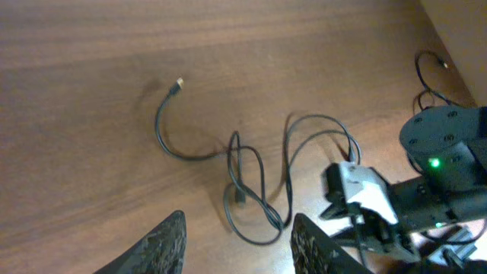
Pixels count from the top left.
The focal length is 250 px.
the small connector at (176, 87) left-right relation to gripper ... left
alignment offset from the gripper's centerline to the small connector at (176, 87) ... left 13 centimeters, down 5 centimeters
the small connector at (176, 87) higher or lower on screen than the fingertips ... higher
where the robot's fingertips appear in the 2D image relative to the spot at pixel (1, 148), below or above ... below
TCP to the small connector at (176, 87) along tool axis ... 39 centimeters
